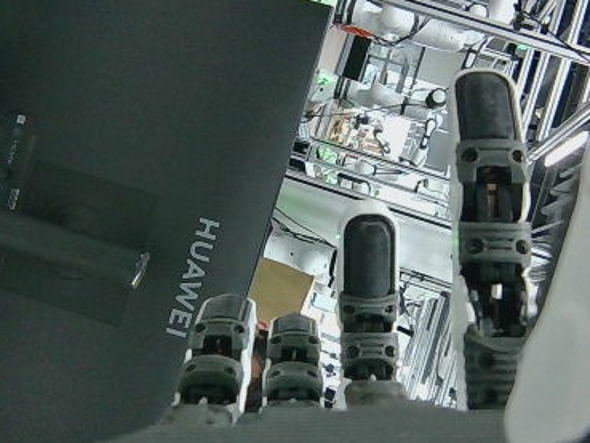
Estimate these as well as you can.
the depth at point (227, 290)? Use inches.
about 25.4in

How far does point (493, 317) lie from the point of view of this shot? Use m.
about 0.173m

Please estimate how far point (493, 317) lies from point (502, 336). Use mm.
about 5mm

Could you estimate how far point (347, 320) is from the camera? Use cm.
about 22.6cm

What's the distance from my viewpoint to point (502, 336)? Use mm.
about 170mm

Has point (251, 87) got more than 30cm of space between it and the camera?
yes

